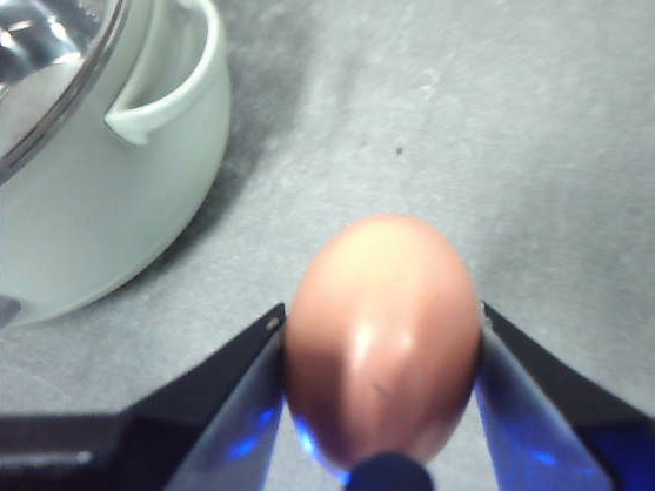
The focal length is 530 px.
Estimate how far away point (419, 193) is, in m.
0.32
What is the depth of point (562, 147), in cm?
32.4
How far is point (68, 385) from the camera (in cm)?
30.5
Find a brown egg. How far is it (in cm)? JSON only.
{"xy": [383, 330], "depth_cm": 10.2}
